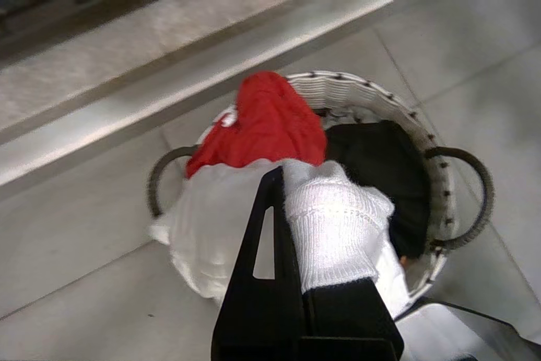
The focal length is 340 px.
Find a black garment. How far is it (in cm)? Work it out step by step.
Pixel: (374, 149)
Endpoints: (351, 124), (427, 227)
Span in pixels = √((427 - 351)² + (227 - 124)²) = 128 px
Physical span ≈ 18.3 cm
Distance from the camera = focal length · physical span / span in pixels = 340 · 18.3 / 128 = 48.6 cm
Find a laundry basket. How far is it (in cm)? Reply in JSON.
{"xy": [329, 89], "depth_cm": 51.7}
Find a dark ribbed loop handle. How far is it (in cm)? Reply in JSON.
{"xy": [453, 244], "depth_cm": 43.5}
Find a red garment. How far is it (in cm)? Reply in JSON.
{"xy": [276, 132], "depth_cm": 42.9}
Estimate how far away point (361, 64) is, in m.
0.847
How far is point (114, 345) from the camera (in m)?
0.750
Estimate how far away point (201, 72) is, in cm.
71.6
